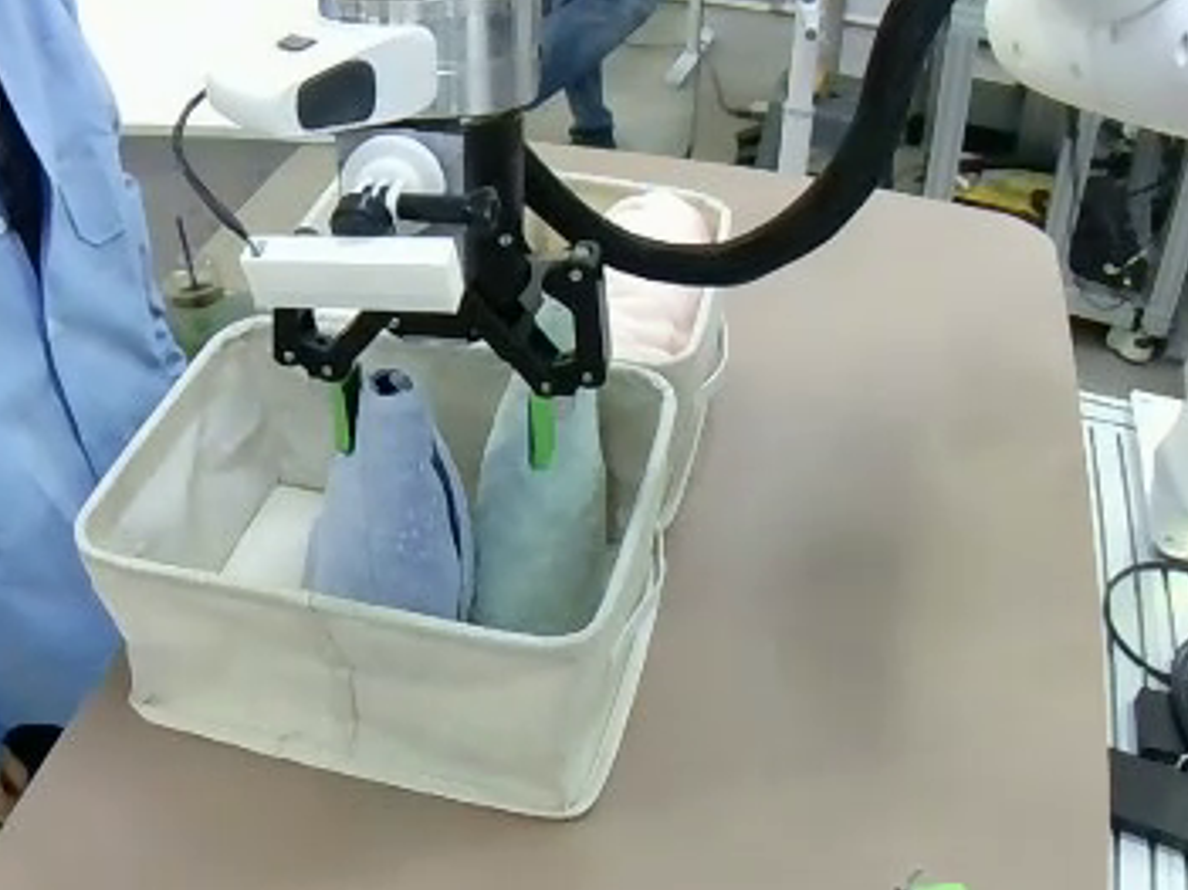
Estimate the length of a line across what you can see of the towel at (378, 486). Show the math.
True span ≈ 6.8 cm
Edges: (331, 476), (466, 506)
Apparent span = √((466 − 331)² + (506 − 476)²) = 138 px
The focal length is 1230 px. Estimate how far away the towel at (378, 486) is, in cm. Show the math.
Depth = focal length × true span / apparent span = 1230 × 6.8 / 138 = 60.6 cm
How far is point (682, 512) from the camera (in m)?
0.801
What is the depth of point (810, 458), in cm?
83.4
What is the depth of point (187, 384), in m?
0.702
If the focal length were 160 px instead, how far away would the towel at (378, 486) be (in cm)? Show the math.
Depth = focal length × true span / apparent span = 160 × 6.8 / 138 = 7.9 cm
